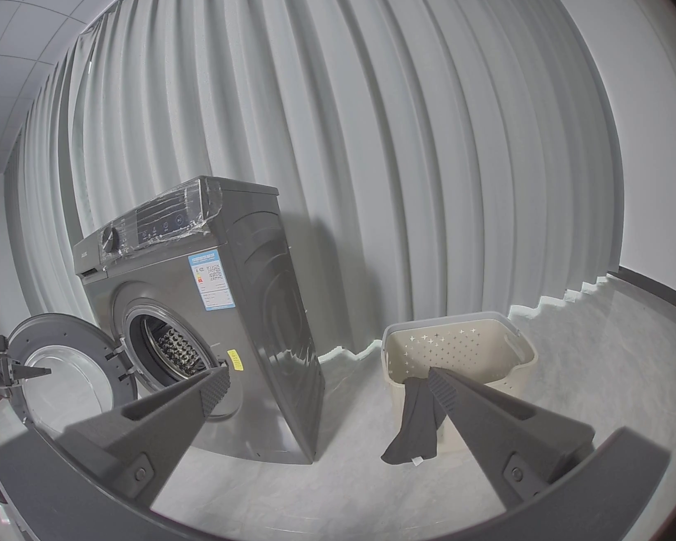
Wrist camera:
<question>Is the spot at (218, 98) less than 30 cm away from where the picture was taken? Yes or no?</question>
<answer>No.</answer>
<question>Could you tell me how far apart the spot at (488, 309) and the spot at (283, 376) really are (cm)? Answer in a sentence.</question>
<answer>From the spot at (488, 309) to the spot at (283, 376) it is 105.6 cm.</answer>
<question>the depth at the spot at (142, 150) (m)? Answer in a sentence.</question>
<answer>Seen from the camera, the spot at (142, 150) lies at a depth of 0.722 m.</answer>
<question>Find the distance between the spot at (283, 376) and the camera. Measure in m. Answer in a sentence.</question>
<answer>The camera sees the spot at (283, 376) at a depth of 0.479 m.</answer>
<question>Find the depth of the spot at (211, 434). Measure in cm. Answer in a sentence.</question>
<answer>The range from the camera to the spot at (211, 434) is 52.0 cm.</answer>
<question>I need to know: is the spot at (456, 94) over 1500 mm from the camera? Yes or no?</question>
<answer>No.</answer>
